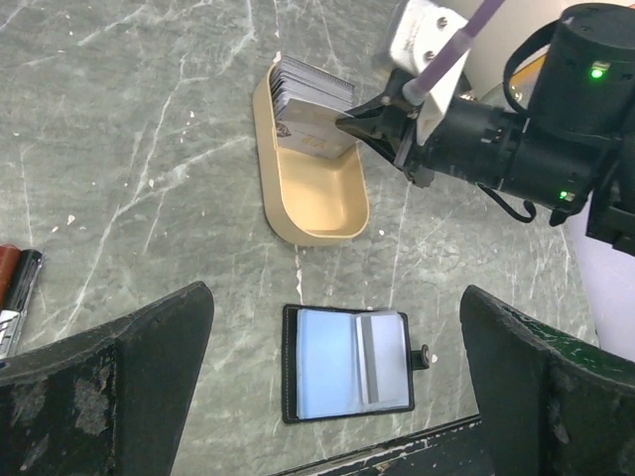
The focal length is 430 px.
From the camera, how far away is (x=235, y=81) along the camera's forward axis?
1.478 ft

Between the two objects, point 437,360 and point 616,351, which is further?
point 616,351

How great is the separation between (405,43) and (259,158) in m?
0.232

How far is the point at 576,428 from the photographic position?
0.227 feet

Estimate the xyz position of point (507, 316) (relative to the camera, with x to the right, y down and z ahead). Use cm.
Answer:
(4.8, 2.0, 10.5)

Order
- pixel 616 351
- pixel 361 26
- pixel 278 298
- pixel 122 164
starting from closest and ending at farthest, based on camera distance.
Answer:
1. pixel 122 164
2. pixel 278 298
3. pixel 361 26
4. pixel 616 351

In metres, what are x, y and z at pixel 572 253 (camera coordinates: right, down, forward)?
(0.471, 0.028, 0.750)

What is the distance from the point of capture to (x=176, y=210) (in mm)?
379

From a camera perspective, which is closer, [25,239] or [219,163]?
[25,239]

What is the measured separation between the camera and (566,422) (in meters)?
0.073

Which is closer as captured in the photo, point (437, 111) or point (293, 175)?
point (437, 111)

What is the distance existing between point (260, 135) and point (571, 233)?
2.112ft

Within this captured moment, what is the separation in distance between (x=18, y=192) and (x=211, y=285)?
153mm

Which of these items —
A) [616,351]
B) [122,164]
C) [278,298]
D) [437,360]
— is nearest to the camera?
[122,164]

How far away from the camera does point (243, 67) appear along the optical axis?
46.1 cm

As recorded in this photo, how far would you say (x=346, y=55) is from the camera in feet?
1.830

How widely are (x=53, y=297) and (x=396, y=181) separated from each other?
383mm

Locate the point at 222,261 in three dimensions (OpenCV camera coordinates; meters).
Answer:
(-0.083, 0.021, 0.388)

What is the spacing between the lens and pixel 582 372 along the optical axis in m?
0.071

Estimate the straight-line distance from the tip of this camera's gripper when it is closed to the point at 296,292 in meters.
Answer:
0.273

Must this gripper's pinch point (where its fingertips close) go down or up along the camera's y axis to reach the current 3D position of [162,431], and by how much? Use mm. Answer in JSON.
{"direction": "down", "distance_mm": 32}

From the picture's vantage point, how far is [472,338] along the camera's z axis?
130 mm

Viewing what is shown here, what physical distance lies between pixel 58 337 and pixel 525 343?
0.316 metres

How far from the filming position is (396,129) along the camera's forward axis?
283 mm

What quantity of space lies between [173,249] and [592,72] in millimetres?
323

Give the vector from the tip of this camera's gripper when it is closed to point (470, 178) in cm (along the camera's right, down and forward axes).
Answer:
(10.4, -6.1, 15.0)

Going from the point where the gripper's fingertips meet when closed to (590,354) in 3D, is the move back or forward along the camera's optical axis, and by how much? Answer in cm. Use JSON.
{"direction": "back", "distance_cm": 6.7}
